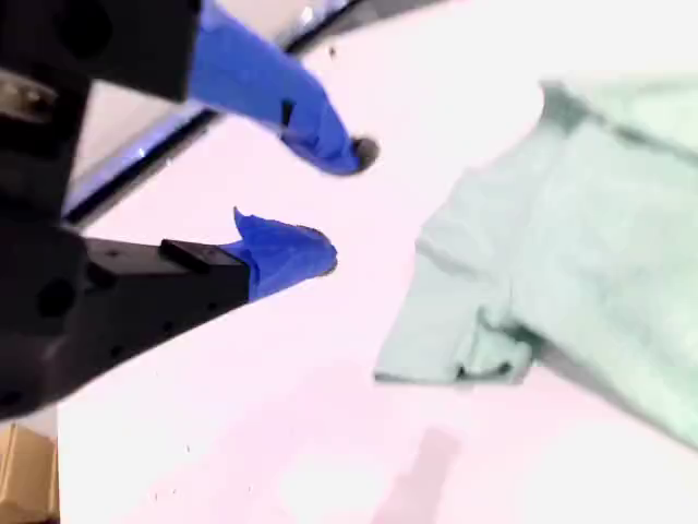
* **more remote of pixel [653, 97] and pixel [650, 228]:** Pixel [653, 97]
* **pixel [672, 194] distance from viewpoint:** 138 mm
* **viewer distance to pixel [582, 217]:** 152 mm
